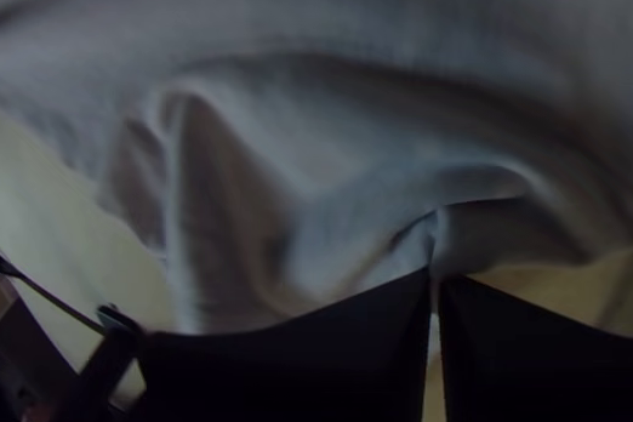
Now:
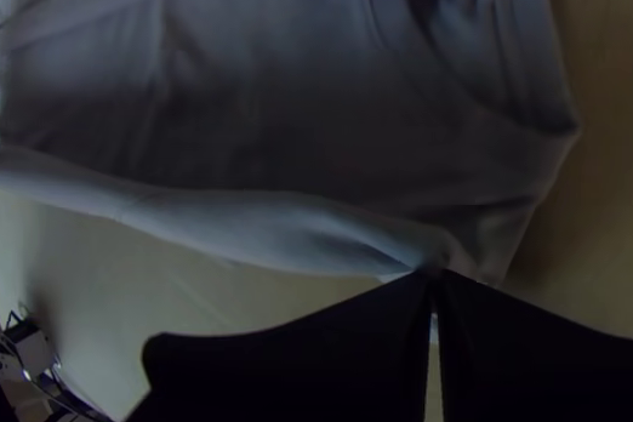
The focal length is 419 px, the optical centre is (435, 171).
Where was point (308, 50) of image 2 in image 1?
out of view
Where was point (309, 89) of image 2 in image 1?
out of view
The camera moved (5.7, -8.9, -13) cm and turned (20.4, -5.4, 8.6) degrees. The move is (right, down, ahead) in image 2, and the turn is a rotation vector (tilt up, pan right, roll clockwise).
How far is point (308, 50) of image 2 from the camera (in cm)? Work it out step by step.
In image 1: out of view, so can't triangulate
Estimated depth ≈ 20.5 cm
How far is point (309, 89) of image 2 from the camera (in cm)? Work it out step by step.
In image 1: out of view, so can't triangulate
Estimated depth ≈ 20.8 cm
